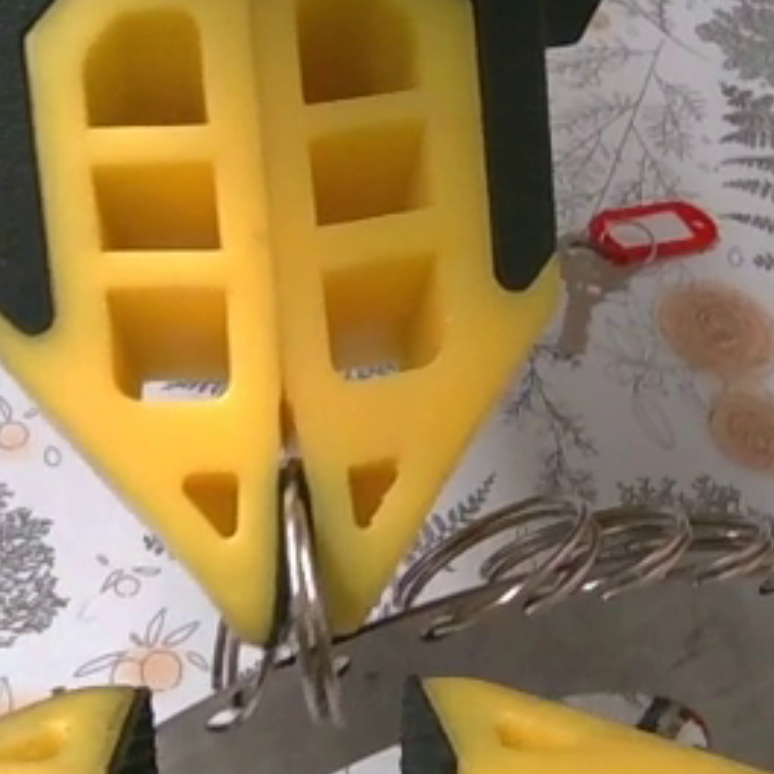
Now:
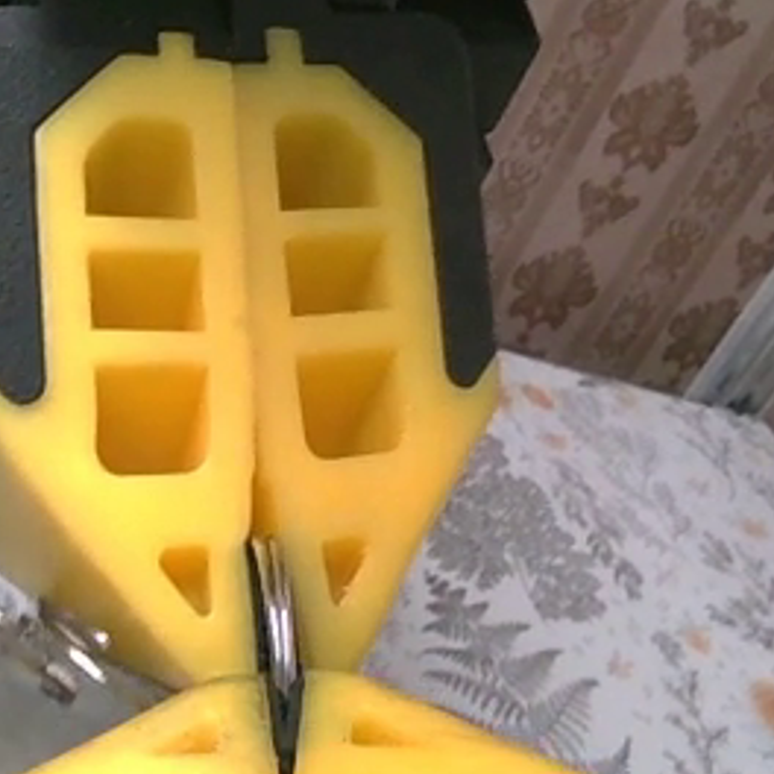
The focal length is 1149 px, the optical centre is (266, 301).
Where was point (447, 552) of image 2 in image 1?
[747, 61]
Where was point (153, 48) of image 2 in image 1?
moved
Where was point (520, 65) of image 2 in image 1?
moved
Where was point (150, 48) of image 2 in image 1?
moved
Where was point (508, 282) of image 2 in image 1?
out of view
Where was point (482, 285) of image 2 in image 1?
moved
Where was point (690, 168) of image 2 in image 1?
out of view
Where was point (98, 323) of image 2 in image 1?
moved
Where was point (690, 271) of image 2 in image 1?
out of view
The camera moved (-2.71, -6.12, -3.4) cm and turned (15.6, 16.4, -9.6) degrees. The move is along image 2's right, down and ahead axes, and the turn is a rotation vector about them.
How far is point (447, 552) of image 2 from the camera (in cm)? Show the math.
Match in image 1: (747, 61)
Lens distortion: small
With the camera's turn undone = (747, 61) rotated by (-15.6, -16.4, 9.6) degrees = (394, 434)
Disparity in y = 434 - 552 = -118 px
Pixels from centre = 434 - 301 = 133 px
Depth = (focal length × move down - pixels from centre × move ahead) / disparity = (1149 × (-6.12) - 133 × (-3.4)) / (-118) = (-7031.88 - (-452.2)) / (-118) = -6579.68 / (-118) = 55.8 cm
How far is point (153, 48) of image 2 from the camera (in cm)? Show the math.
Match in image 1: it moved, so can't triangulate
Estimated depth ≈ 11.3 cm
